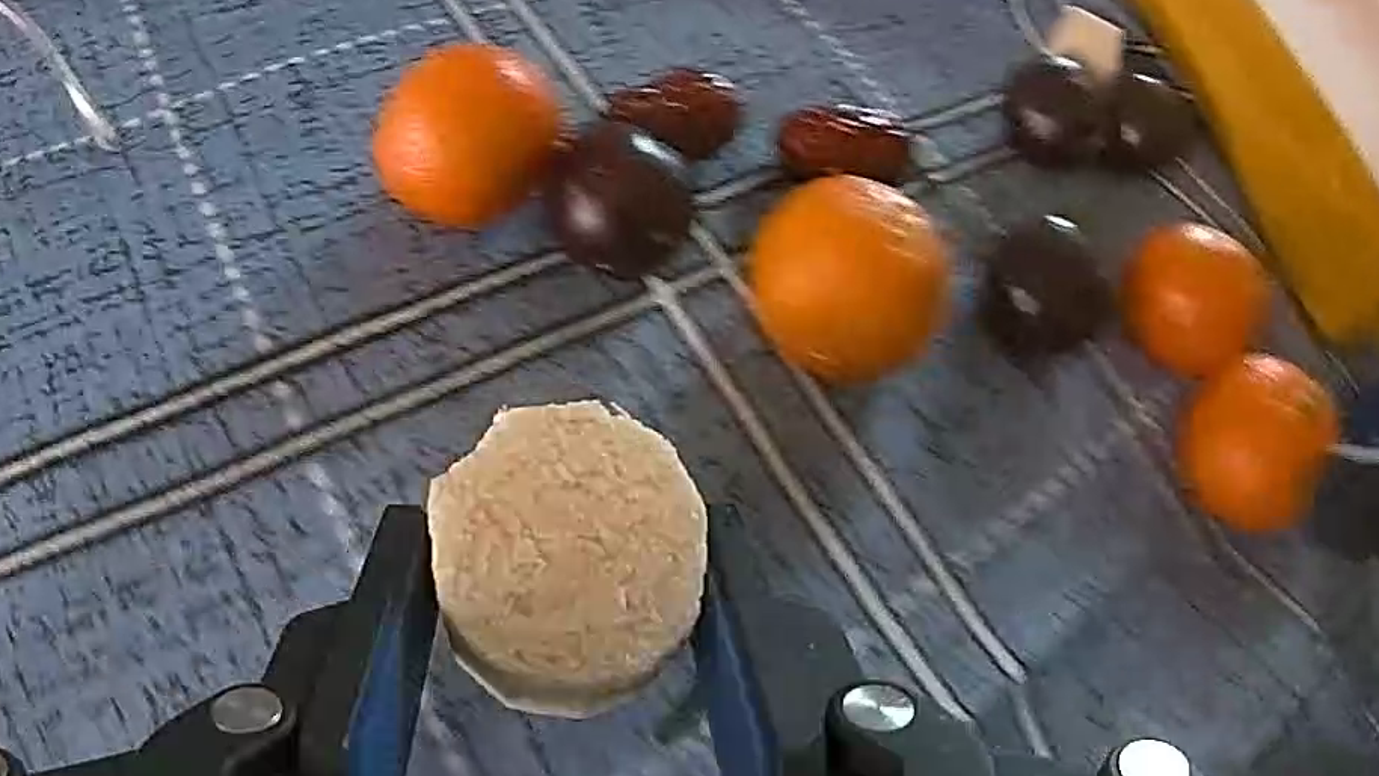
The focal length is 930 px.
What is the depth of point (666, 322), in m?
0.171
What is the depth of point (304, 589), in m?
0.133
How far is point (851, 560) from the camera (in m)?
0.147
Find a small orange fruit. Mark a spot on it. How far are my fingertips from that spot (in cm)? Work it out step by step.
Where the fingertips would meet: at (560, 530), depth ≈ 13.1 cm
Small orange fruit: at (847, 257), depth ≈ 15.1 cm
Ahead = object depth − fingertip depth = 15.1 − 13.1 = 2.0 cm
Right of the fingertips ≈ 4.8 cm
Down from the fingertips ≈ -4.0 cm
Distance = √(ahead² + right² + down²) = √(2.0² + 4.8² + (-4.0)²) = 6.6 cm
